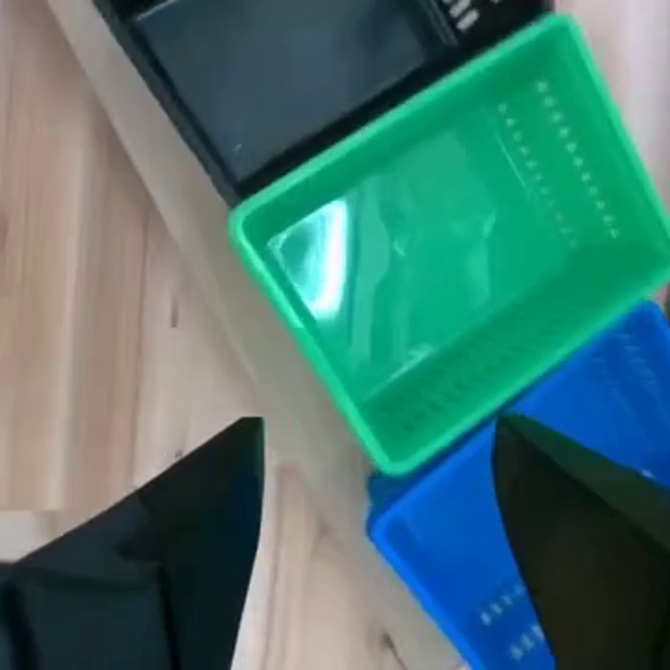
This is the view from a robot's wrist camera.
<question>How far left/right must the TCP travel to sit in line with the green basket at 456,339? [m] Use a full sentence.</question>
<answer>The off-center distance of the green basket at 456,339 from the gripper centerline is 0.061 meters right.</answer>
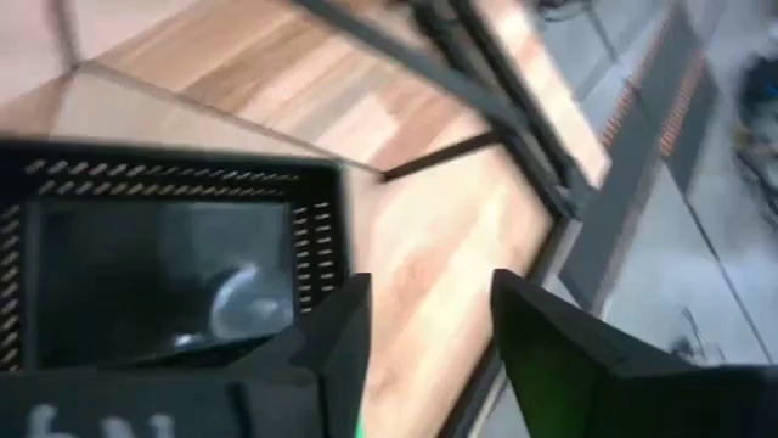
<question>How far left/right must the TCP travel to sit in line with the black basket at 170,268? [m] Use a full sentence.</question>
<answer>The off-center distance of the black basket at 170,268 from the gripper centerline is 0.159 meters left.</answer>
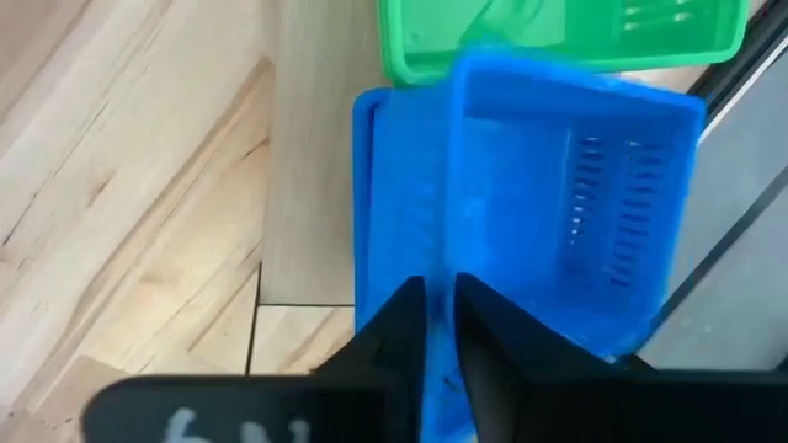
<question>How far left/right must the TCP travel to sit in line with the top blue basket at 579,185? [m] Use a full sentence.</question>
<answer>The off-center distance of the top blue basket at 579,185 from the gripper centerline is 0.095 meters right.</answer>
